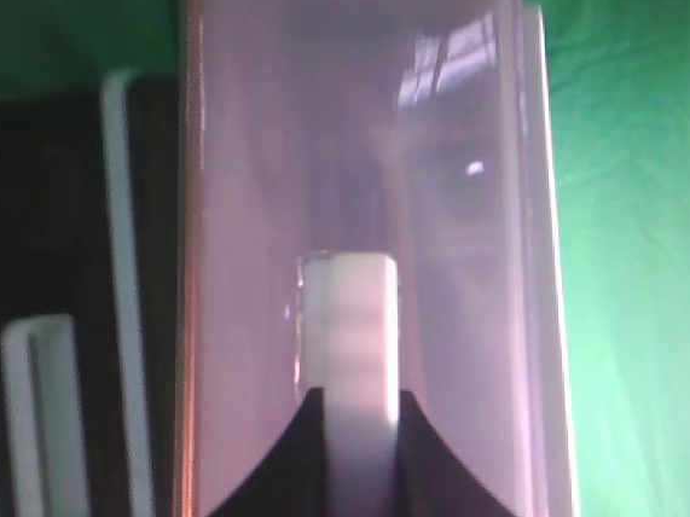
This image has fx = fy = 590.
Prompt: Depth to pixel column 3, row 459, please. Use a full sentence.
Response: The scene depth at pixel column 3, row 459 is 11.7 inches.

Prompt: Which of pixel column 325, row 486 and pixel column 682, row 59 is the camera farther from? Use a full sentence.
Response: Seen from the camera, of pixel column 325, row 486 and pixel column 682, row 59 the further one is pixel column 682, row 59.

Prompt: Which one is less deep in the scene, pixel column 535, row 230 or pixel column 164, row 145? Use a full sentence.
Response: Out of pixel column 535, row 230 and pixel column 164, row 145, closest to the camera is pixel column 535, row 230.

Prompt: Tell me the distance from the viewpoint to pixel column 645, row 247. Use a full sentence.
Response: Seen from the camera, pixel column 645, row 247 lies at a depth of 16.7 inches.

Prompt: I'd like the distance from the camera to pixel column 236, row 493. Use a full sentence.
Response: Measured from the camera, pixel column 236, row 493 is 3.0 inches away.

Prompt: What's the as-the-crow-flies distance from pixel column 3, row 459 to pixel column 164, row 145? Use a full sentence.
Response: The estimated distance from pixel column 164, row 145 to pixel column 3, row 459 is 6.8 inches.

Prompt: How much distance lies between pixel column 325, row 486 and pixel column 535, row 230, point to point? Use a full sentence.
Response: The segment joining pixel column 325, row 486 and pixel column 535, row 230 has a length of 6.7 inches.

